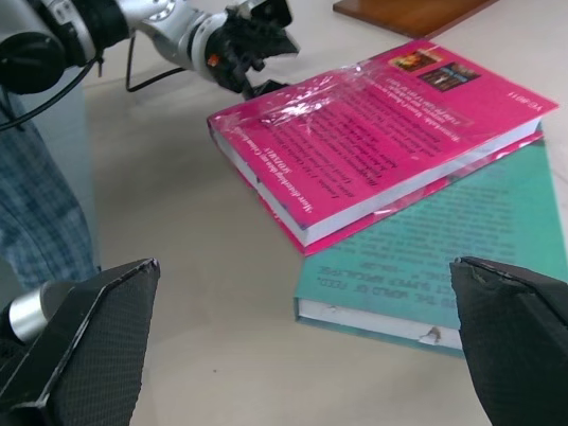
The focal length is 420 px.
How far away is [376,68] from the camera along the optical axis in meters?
0.43

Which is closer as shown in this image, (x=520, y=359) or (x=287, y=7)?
(x=520, y=359)

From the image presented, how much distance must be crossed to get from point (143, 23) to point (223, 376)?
1.133 ft

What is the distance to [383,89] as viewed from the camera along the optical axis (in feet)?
1.33

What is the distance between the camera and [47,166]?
773mm

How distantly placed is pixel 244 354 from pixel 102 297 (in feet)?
0.71

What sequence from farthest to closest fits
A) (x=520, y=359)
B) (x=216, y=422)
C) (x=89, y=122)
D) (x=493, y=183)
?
(x=89, y=122)
(x=493, y=183)
(x=216, y=422)
(x=520, y=359)

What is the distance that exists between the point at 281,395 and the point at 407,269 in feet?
0.39

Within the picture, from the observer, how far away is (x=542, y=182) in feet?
1.11

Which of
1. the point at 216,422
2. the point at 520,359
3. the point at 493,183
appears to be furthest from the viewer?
the point at 493,183

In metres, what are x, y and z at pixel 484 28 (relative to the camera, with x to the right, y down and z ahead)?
(0.268, -0.247, 0.575)

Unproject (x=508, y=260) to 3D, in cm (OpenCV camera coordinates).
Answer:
(15.2, 3.2, 28.9)

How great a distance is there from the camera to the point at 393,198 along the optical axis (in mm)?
320

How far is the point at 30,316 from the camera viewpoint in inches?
12.17

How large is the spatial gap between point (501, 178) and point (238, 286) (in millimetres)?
225

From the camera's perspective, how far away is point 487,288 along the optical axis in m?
0.09

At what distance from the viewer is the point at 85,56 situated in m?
0.39

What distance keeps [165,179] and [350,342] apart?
23.2 centimetres

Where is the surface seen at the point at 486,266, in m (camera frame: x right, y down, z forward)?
(0.043, 0.011, 0.089)

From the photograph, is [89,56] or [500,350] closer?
[500,350]

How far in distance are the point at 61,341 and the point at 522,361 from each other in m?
0.08

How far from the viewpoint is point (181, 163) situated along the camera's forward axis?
41.4 cm
